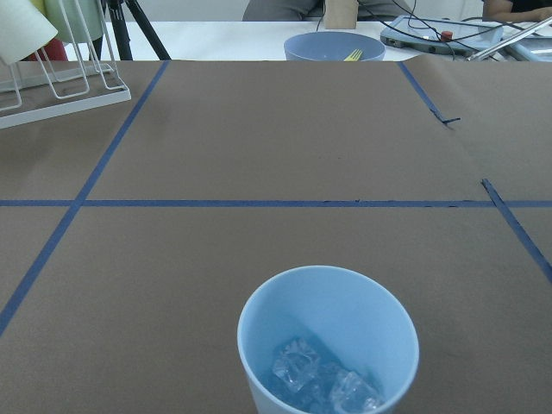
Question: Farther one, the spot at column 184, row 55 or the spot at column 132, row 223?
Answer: the spot at column 184, row 55

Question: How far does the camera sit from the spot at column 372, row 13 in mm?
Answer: approximately 1346 mm

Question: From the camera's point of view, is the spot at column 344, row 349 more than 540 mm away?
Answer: no

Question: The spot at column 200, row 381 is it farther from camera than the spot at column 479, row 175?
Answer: no

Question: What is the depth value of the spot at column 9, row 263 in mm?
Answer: approximately 322 mm

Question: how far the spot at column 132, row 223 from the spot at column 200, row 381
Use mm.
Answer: approximately 169 mm

